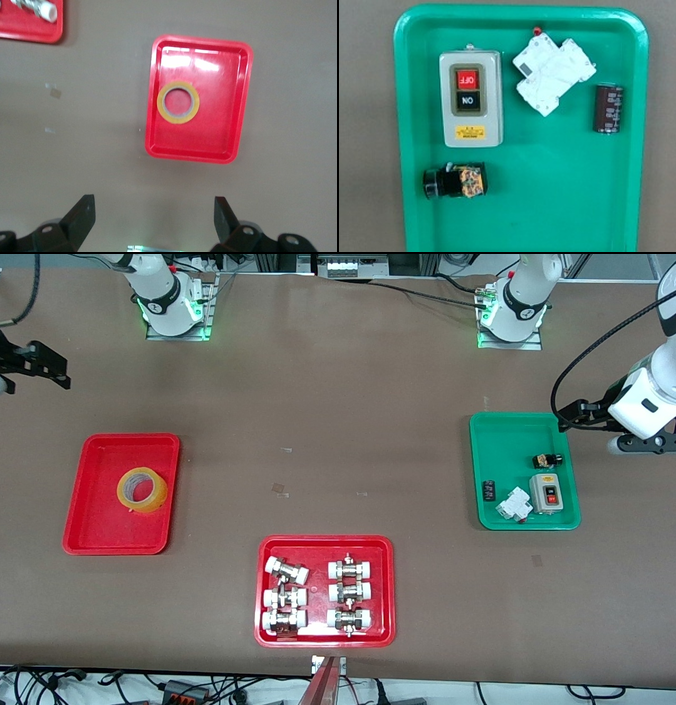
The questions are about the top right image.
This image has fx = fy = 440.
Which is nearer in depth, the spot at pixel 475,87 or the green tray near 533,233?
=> The spot at pixel 475,87
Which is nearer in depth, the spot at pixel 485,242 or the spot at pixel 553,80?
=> The spot at pixel 553,80
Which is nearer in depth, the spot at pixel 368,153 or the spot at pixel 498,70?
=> The spot at pixel 498,70
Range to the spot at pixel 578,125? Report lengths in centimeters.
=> Approximately 49.1 centimetres
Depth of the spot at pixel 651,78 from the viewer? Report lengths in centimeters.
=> Approximately 47.1 centimetres
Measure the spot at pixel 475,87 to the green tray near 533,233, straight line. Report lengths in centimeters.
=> Approximately 19.7 centimetres
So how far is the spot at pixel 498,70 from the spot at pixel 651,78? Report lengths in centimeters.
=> Approximately 17.0 centimetres
